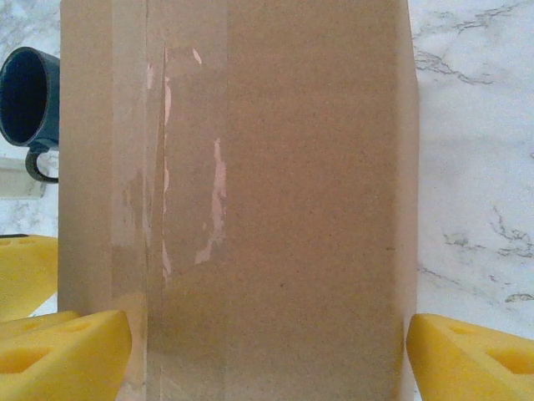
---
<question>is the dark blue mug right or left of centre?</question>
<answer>left</answer>
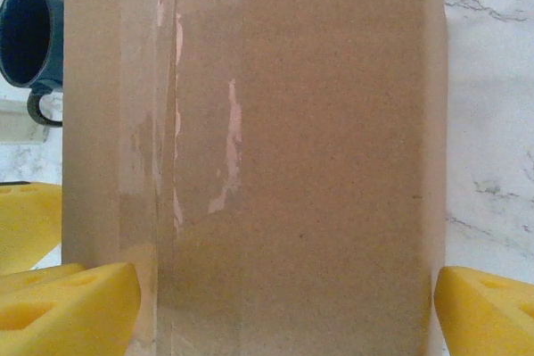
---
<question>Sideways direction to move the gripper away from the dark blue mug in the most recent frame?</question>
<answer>right</answer>
